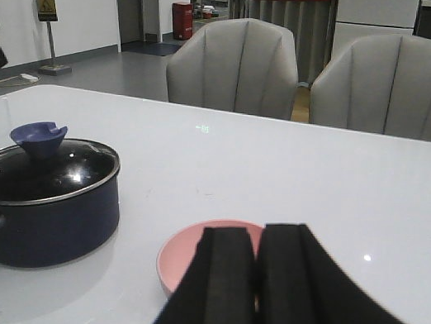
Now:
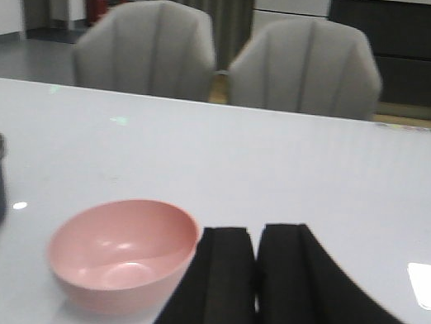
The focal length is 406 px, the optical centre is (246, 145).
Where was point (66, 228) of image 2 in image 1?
[172, 243]
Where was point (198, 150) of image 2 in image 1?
[283, 169]
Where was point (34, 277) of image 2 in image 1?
[142, 283]
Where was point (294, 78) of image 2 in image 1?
[378, 95]
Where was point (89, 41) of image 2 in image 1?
[181, 59]
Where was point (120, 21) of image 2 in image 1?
[209, 39]
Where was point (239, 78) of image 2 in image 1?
[323, 95]
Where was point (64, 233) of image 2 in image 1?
[171, 247]
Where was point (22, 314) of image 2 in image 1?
[134, 317]
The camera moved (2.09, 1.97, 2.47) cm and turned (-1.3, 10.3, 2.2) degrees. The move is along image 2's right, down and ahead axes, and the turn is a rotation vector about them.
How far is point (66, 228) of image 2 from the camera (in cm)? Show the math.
In image 1: (172, 243)
Lens distortion: small
With the camera's turn undone = (172, 243) rotated by (1.3, -10.3, -2.2) degrees = (98, 242)
Parallax in x = 98 - 66 = 32 px
Pixels from centre = 98 - 246 = -148 px
Depth = (focal length * move right - pixels from centre * move ahead) / parallax = (406 * 2.09 - (-148) * 2.47) / 32 = (848.54 - (-365.56)) / 32 = 1214.1 / 32 = 37.9 cm
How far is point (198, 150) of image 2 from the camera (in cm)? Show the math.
In image 1: (283, 169)
Lens distortion: small
With the camera's turn undone = (283, 169) rotated by (1.3, -10.3, -2.2) degrees = (211, 160)
Parallax in x = 211 - 198 = 13 px
Pixels from centre = 211 - 246 = -35 px
Depth = (focal length * move right - pixels from centre * move ahead) / parallax = (406 * 2.09 - (-35) * 2.47) / 13 = (848.54 - (-86.45)) / 13 = 934.99 / 13 = 71.9 cm
